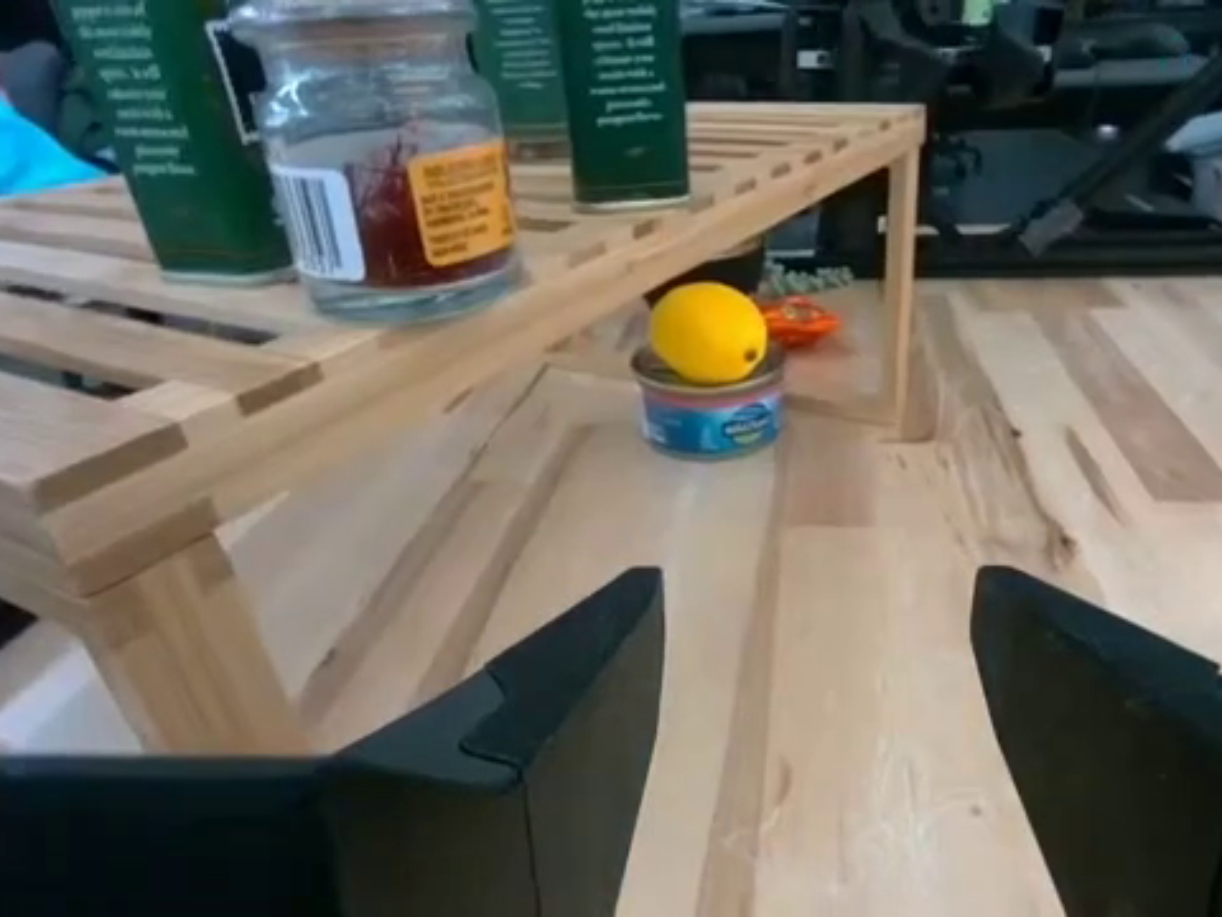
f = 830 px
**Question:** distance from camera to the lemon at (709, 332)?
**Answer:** About 41.5 centimeters from the camera.

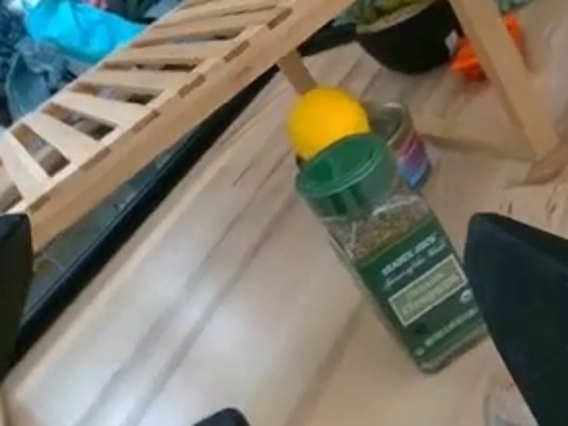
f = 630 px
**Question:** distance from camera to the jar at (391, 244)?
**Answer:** About 26.7 centimeters from the camera.

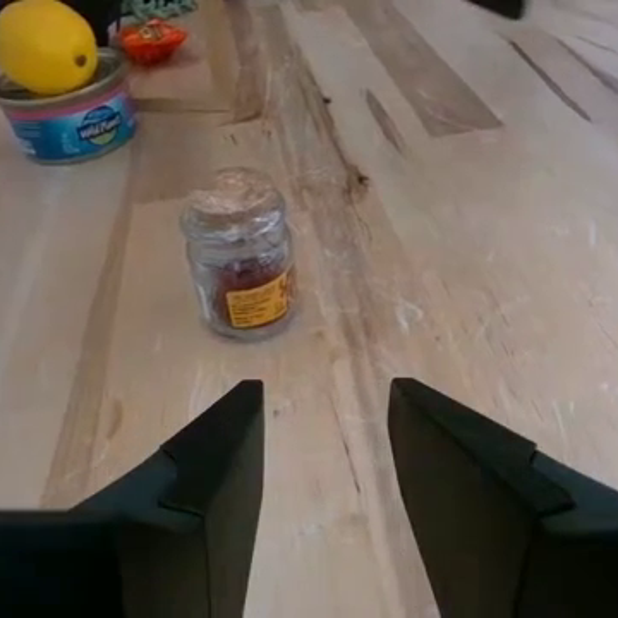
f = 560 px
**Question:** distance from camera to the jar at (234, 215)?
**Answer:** About 20.1 centimeters from the camera.

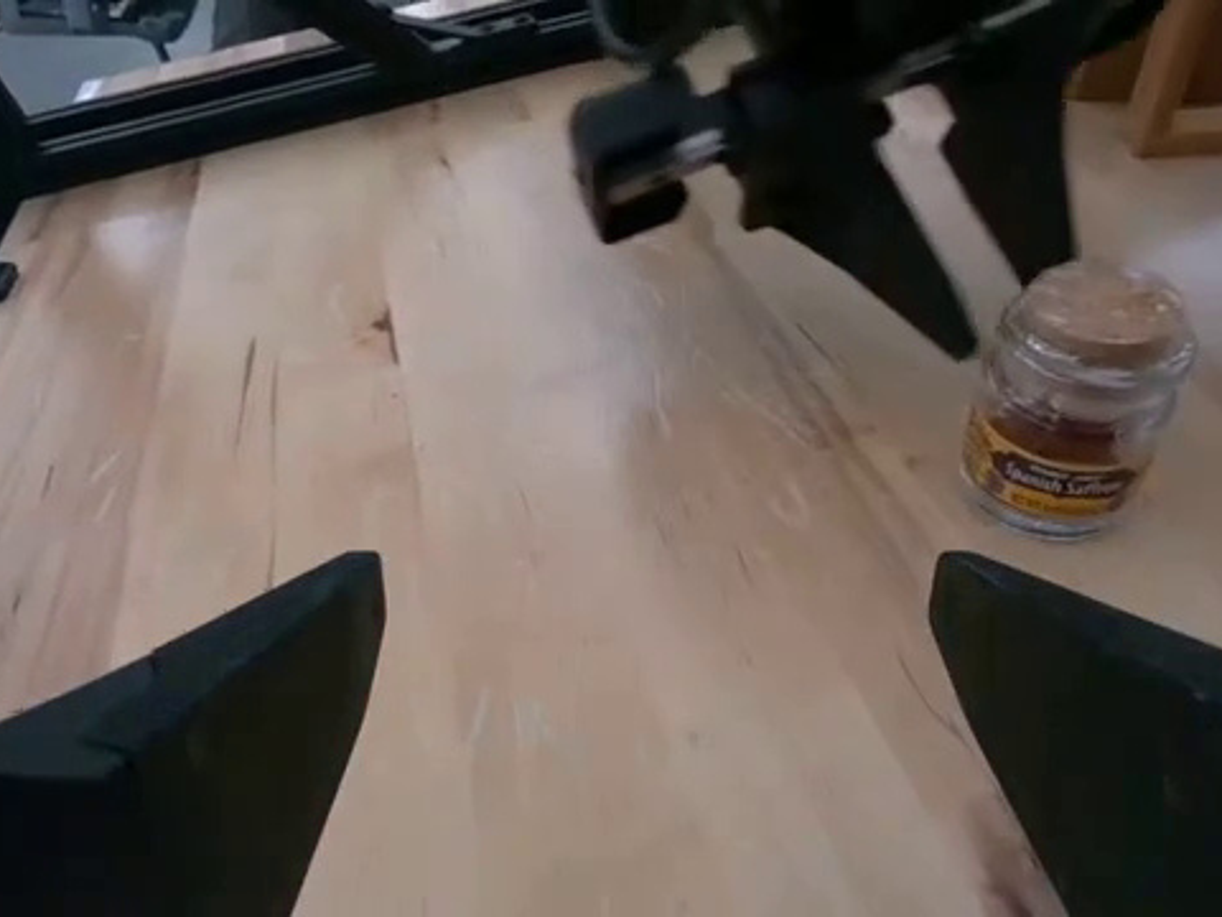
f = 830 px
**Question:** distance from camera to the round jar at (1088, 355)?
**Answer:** About 17.2 centimeters from the camera.

